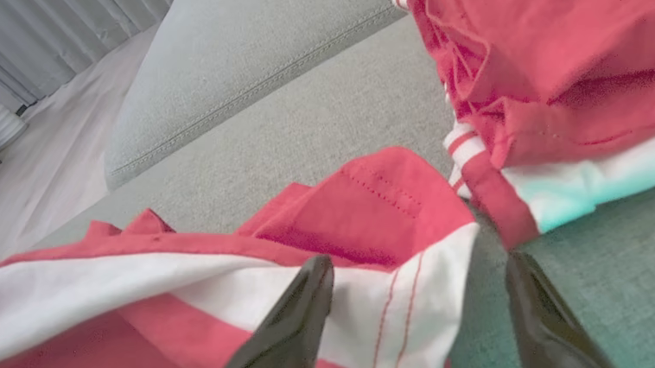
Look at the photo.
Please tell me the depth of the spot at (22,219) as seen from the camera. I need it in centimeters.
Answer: 181.8 centimeters
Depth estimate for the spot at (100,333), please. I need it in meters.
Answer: 0.137 meters
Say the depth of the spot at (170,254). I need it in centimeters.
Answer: 13.6 centimeters
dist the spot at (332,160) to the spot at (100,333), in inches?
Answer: 4.7 inches
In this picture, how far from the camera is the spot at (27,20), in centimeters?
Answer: 341.1 centimeters
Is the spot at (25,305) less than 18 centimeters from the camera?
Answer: yes
